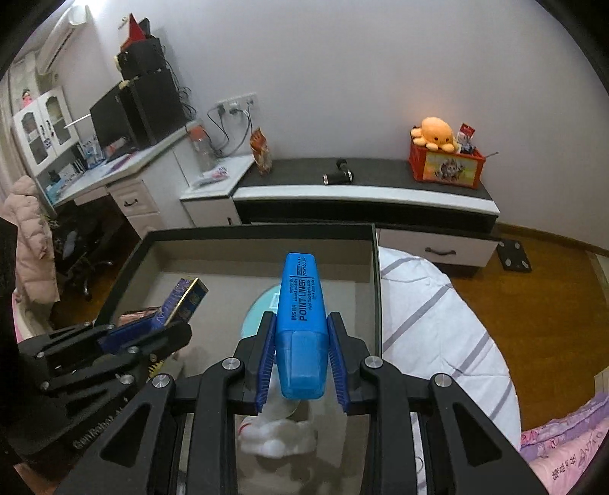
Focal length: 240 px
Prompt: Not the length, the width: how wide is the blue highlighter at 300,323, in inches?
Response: About 0.9 inches across.

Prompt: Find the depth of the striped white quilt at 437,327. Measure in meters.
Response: Maybe 0.184 meters.

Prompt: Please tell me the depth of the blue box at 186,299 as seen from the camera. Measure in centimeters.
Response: 14.8 centimeters, roughly.

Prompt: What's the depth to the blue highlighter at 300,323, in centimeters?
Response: About 10.5 centimeters from the camera.

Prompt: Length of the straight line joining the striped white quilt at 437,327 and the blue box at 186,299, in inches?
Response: The distance is about 8.3 inches.

